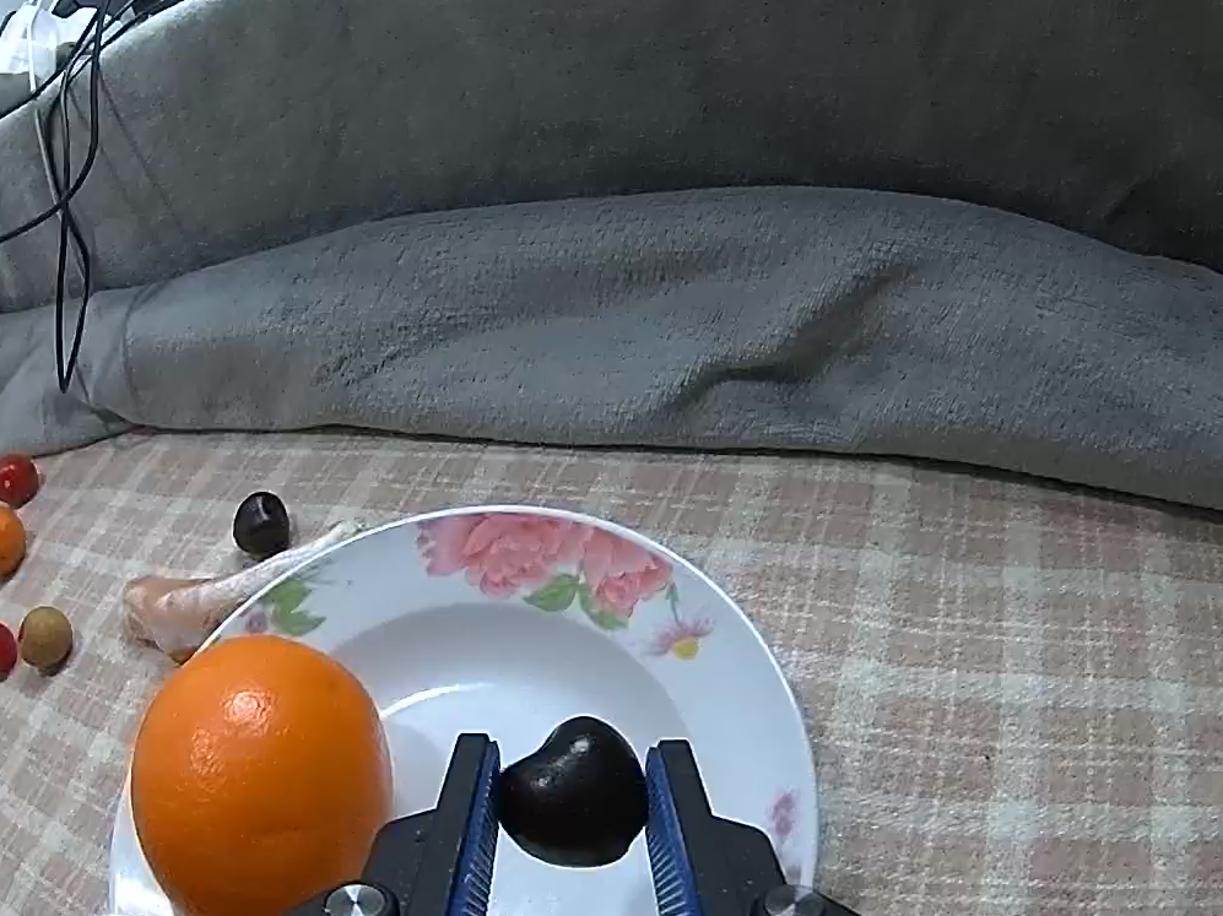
If the image were flipped horizontally, which would be further left, the dark fruit at (573, 800) or the large orange at (260, 749)?
=> The dark fruit
Printed on a clear overhead transparency and flipped over, which side of the dark fruit at (573, 800) would the large orange at (260, 749) show up on, left or right?
=> Right
